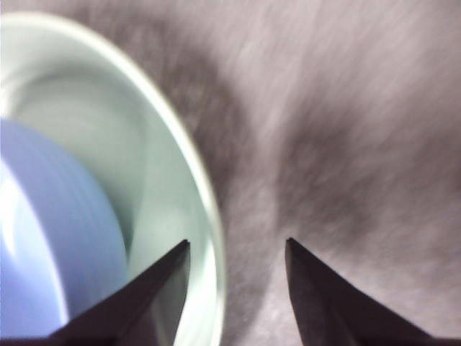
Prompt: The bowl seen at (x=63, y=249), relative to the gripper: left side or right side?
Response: Left

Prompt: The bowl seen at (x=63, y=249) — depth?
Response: 3.8 inches

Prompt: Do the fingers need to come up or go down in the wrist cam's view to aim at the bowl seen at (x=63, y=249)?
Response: Up

